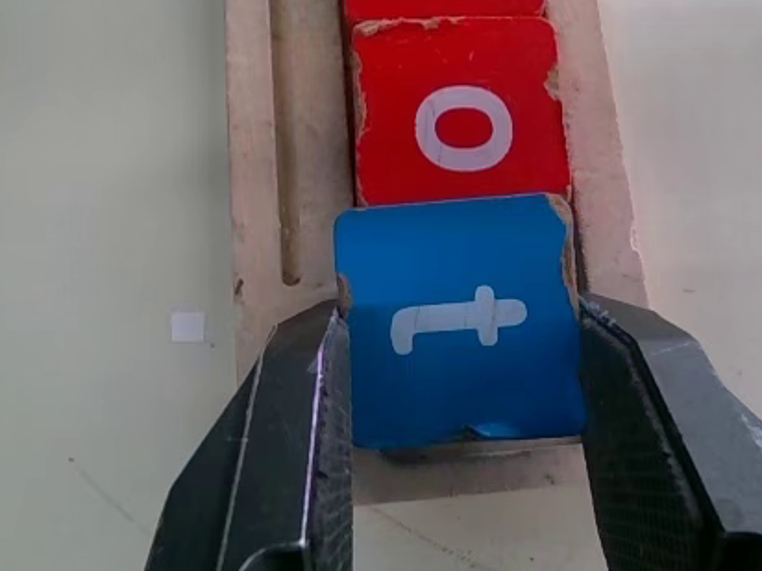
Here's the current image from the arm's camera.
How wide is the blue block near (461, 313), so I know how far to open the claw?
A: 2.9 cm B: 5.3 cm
A
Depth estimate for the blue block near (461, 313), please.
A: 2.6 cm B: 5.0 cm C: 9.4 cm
C
